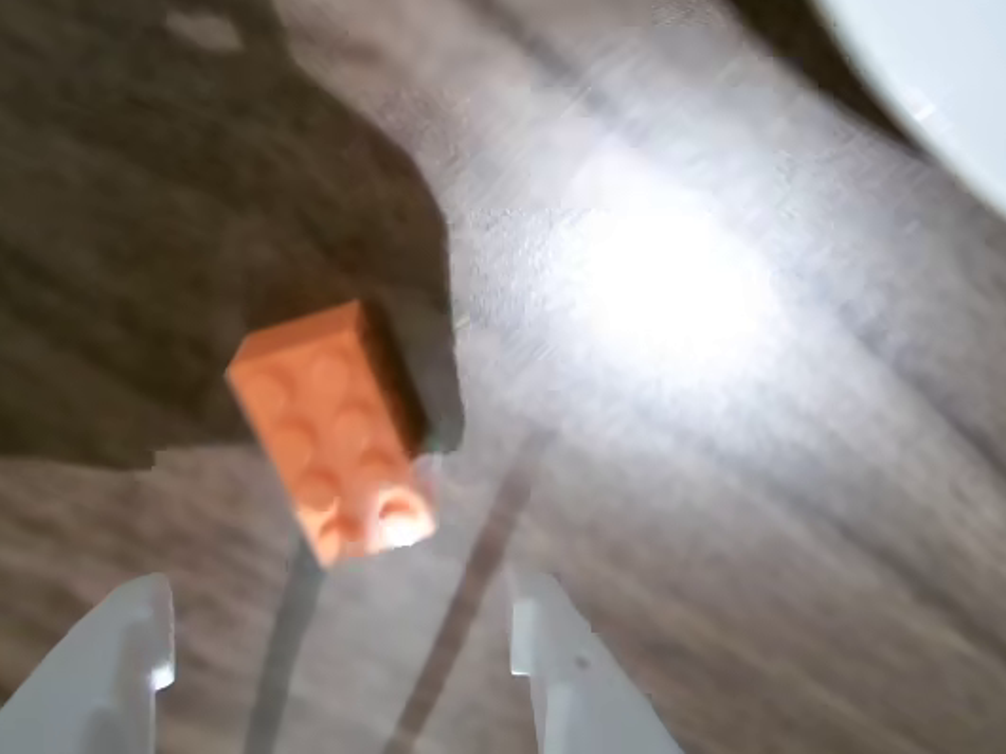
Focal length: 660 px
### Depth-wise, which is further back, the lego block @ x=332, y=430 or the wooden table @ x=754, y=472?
the wooden table

